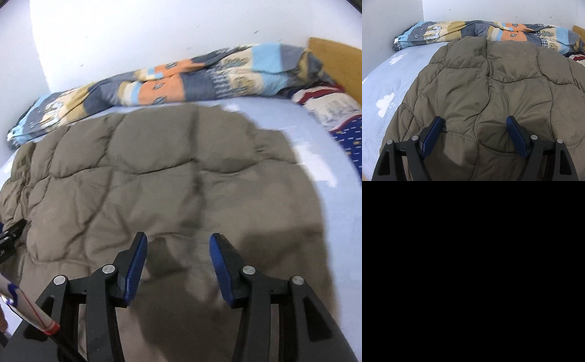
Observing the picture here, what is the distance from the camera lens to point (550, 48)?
1.556 feet

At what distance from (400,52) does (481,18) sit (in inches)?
33.06

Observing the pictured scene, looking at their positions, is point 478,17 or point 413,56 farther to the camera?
point 478,17

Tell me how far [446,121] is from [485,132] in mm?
44

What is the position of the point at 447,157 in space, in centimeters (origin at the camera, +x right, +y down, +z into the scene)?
(-2.6, 6.7, 7.9)

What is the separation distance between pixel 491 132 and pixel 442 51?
161 mm

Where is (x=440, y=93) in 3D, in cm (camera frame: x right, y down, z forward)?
(-4.1, 0.3, 11.9)

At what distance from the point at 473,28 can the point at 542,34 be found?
527 mm

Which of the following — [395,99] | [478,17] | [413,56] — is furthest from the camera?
[478,17]

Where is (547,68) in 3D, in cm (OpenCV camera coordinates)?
(12.3, -3.7, 12.7)

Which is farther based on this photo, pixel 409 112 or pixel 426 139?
pixel 409 112

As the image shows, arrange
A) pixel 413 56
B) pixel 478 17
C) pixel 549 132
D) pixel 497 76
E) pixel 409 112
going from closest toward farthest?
pixel 549 132, pixel 409 112, pixel 497 76, pixel 413 56, pixel 478 17

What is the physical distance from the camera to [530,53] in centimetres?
14.7

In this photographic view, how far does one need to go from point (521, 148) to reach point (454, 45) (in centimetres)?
18.3

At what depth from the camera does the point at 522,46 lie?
15.7 cm

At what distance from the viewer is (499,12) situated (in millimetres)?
748

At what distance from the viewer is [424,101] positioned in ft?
0.371

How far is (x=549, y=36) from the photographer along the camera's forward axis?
48.5 centimetres

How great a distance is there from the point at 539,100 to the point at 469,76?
0.326ft

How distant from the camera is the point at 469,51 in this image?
151mm

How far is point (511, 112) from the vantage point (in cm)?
10.9

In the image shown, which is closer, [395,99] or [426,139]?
[426,139]

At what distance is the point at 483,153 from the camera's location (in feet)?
0.270
